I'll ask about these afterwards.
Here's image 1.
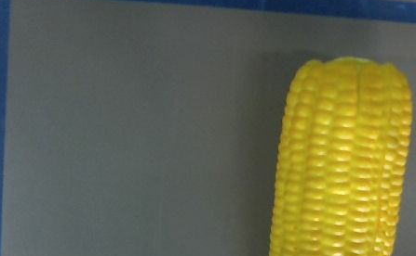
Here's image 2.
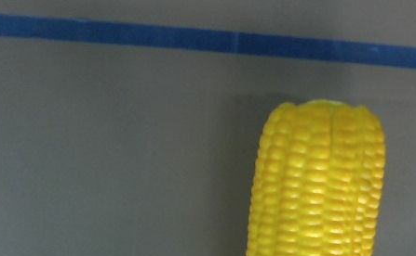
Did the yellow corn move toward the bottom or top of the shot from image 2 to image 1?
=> top
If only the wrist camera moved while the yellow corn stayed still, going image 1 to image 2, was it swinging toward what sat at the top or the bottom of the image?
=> the top
